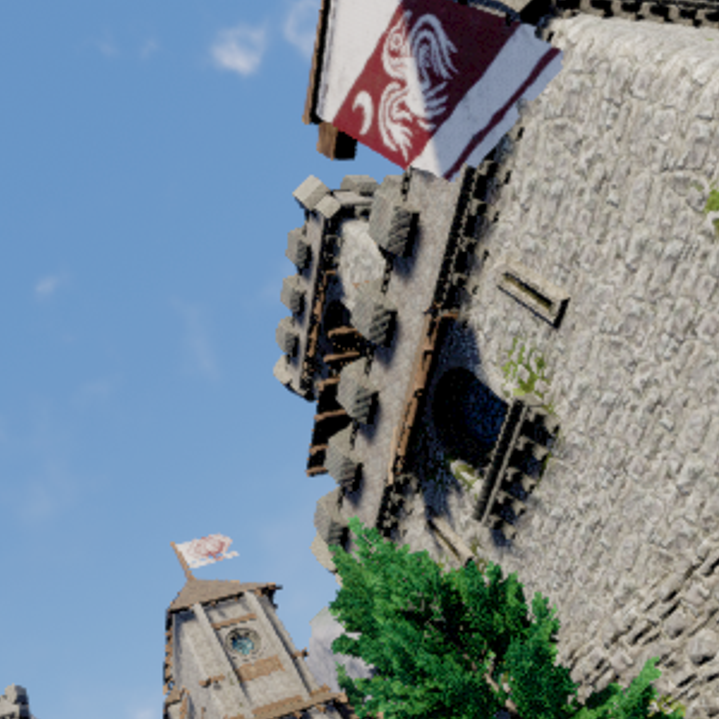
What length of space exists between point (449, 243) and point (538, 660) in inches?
586

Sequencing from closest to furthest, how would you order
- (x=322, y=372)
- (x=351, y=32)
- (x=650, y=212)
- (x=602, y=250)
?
(x=351, y=32), (x=650, y=212), (x=602, y=250), (x=322, y=372)

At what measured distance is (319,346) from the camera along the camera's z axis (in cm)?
4226

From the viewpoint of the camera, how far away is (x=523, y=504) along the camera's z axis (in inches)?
833

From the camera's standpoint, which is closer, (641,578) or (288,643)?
(641,578)

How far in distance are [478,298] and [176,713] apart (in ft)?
123

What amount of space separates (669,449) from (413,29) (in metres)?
13.6

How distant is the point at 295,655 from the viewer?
137ft

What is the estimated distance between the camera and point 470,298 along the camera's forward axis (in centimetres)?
2267

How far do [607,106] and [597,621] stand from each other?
39.2ft

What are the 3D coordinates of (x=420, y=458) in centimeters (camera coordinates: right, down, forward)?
(194, 341, 2523)

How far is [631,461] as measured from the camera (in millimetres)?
18115

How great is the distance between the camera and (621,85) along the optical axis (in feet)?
59.2

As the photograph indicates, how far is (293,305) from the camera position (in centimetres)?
4253

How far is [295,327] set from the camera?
43487 mm

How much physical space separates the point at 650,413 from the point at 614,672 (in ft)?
20.5

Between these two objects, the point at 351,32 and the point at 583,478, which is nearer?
the point at 351,32

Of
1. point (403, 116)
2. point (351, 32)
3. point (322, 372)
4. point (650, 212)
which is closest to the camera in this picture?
point (403, 116)

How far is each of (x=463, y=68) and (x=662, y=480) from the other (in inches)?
552

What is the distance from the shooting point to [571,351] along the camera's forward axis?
19544 millimetres

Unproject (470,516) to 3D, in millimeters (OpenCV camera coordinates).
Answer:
(3227, 4715, 22352)

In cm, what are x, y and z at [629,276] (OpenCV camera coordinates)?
(582, -159, 1803)

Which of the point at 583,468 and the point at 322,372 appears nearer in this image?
the point at 583,468
